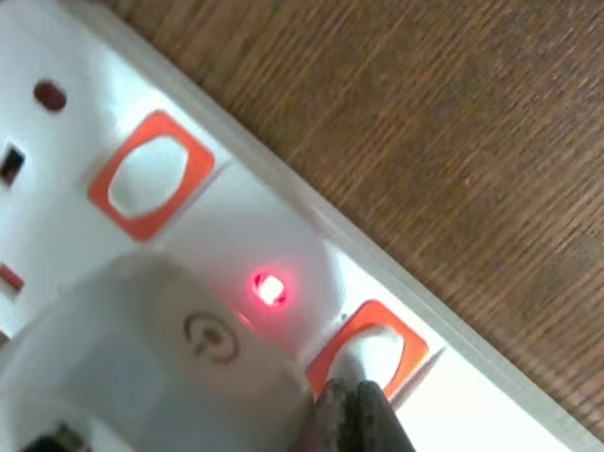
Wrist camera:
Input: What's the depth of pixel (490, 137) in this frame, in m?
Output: I'd estimate 0.105 meters.
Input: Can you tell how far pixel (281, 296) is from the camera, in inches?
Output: Looks like 3.9 inches.
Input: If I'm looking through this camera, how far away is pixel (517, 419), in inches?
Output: I'd say 3.7 inches.
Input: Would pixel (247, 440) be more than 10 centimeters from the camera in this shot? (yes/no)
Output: no
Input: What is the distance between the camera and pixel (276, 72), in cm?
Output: Looks like 11.5 centimeters.
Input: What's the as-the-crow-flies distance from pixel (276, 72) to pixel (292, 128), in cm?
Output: Somewhere around 1.3 centimeters.
